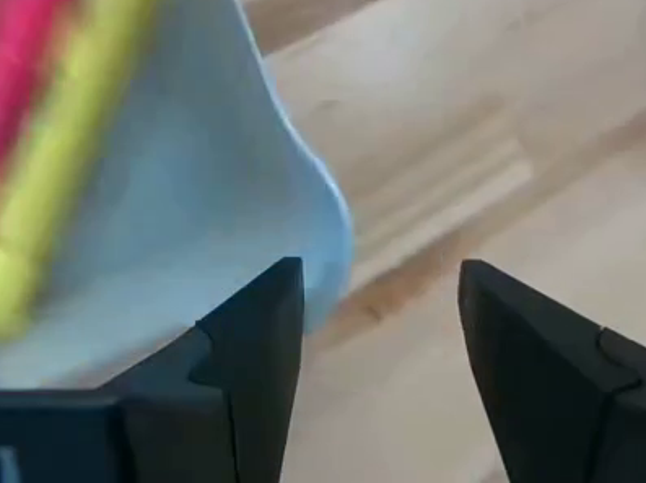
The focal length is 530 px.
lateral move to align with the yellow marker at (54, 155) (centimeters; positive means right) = -9
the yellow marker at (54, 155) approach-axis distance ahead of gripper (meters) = 0.05
